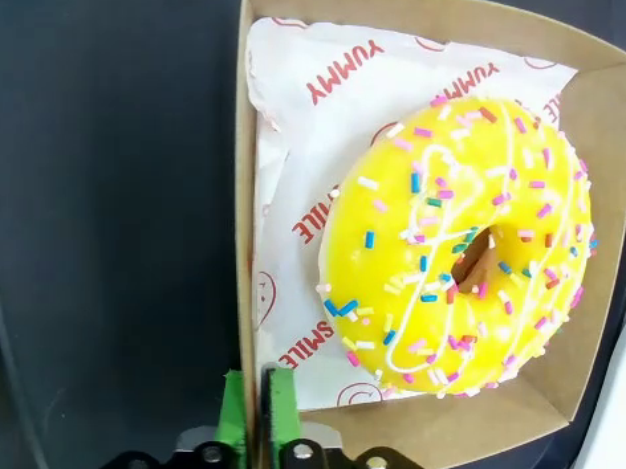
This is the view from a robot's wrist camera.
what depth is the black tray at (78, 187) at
About 5.1 inches.
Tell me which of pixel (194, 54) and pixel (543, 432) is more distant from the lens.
Pixel (543, 432) is further.
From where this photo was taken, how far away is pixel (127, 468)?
3.5 inches, roughly.
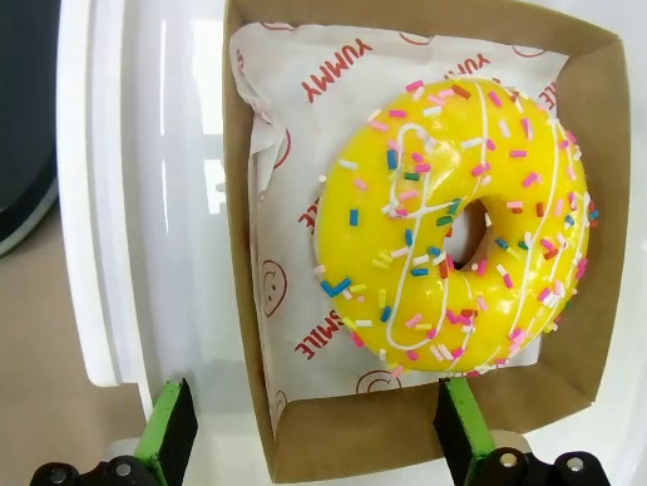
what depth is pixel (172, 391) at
About 5.3 inches.
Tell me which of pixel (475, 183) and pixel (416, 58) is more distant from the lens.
Pixel (416, 58) is further.
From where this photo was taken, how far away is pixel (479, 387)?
6.5 inches, roughly.
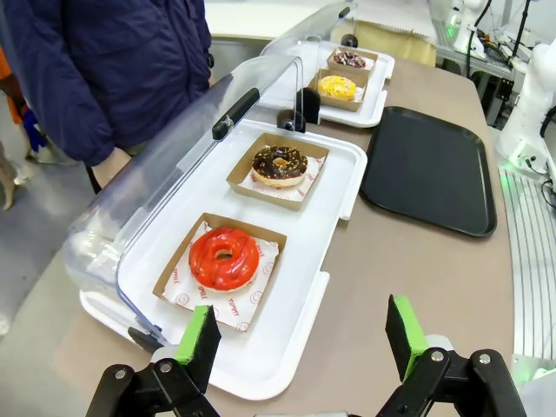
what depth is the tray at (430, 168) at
About 22.3 inches.
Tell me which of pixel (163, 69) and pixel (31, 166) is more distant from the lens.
Pixel (31, 166) is further.
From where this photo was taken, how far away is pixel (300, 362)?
13.5 inches, roughly.
